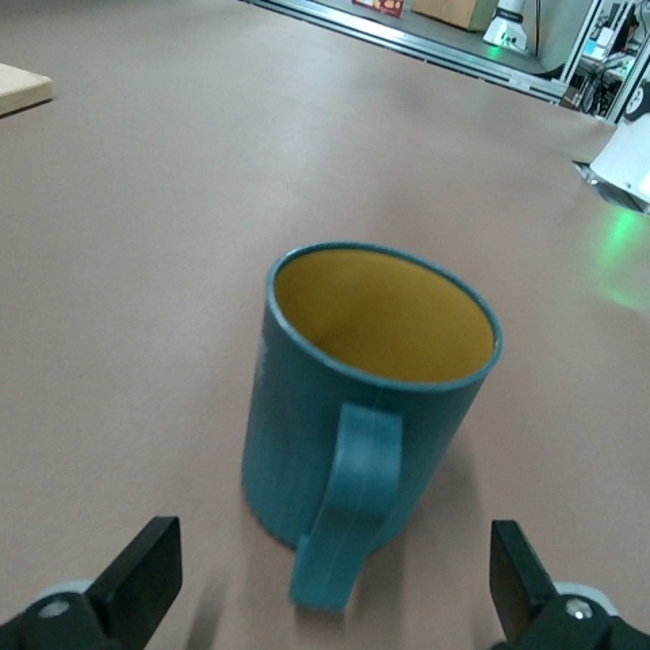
**Question:** If the handle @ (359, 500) and the teal cup swapped places, would the handle end up closer to the camera than it is now?
**Answer:** no

**Question:** Taking image rows numbered from the bottom, is the row of the teal cup minus the row of the handle positive or negative?
**Answer:** positive

**Question:** Which is nearer to bumping into the top border of the picture: the teal cup or the handle?
**Answer:** the teal cup

**Question:** If the gripper always grabs whichever remaining object is closest to the camera, would it grab the handle later than the teal cup?
**Answer:** no

